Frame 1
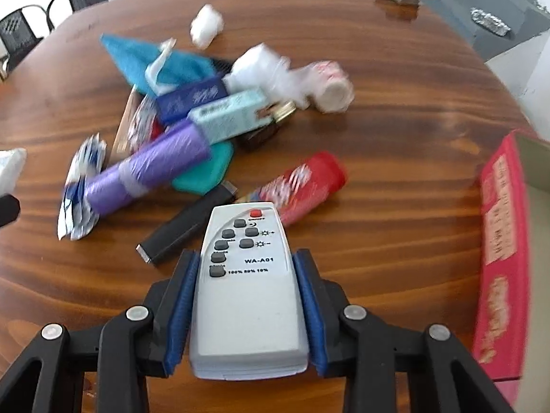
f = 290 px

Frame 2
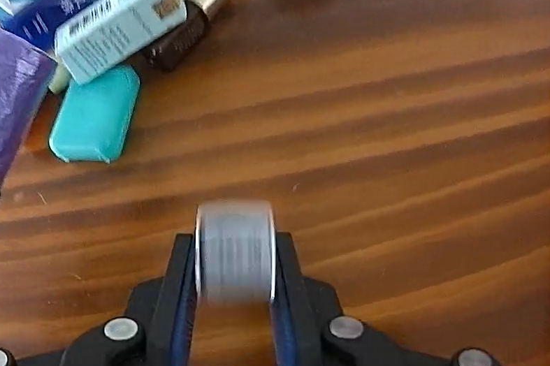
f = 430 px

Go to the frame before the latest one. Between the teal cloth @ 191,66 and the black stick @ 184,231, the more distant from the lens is the teal cloth.
